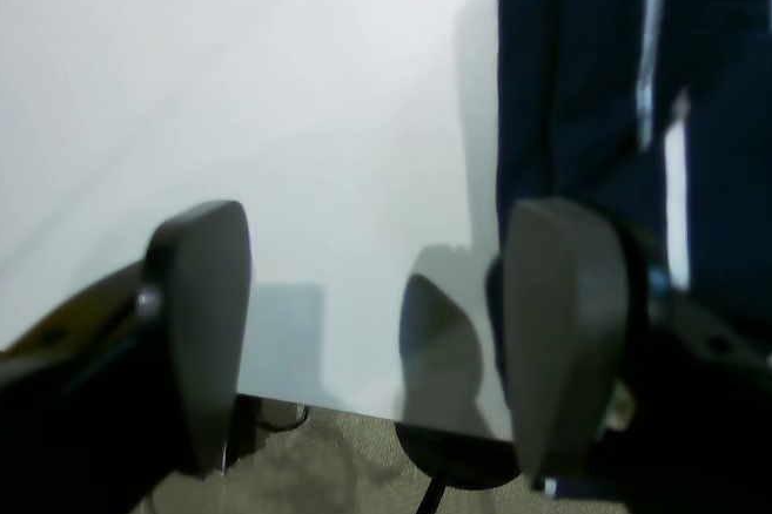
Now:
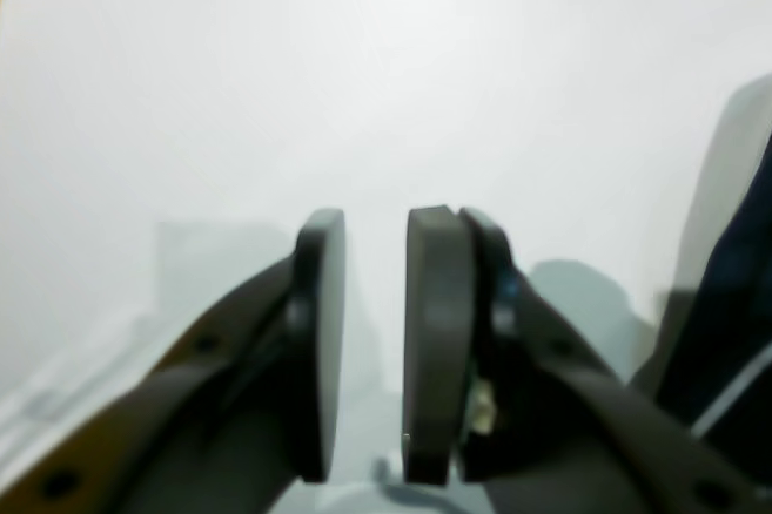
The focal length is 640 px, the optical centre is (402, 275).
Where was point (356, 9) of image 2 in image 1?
out of view
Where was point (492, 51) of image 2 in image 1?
out of view
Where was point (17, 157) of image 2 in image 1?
out of view
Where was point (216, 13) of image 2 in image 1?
out of view
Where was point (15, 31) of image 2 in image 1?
out of view
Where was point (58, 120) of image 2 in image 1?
out of view
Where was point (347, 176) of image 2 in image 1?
out of view
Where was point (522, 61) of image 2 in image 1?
out of view
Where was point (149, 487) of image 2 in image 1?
on the gripper
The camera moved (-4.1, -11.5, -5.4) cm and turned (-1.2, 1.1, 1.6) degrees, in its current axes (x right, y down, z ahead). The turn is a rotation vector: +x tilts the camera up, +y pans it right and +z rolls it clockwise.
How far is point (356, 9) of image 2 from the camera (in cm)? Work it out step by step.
Same point in image 1: out of view, so can't triangulate
Depth ≈ 20.7 cm
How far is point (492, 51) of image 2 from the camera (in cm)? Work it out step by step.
Same point in image 1: out of view, so can't triangulate
Depth ≈ 19.9 cm
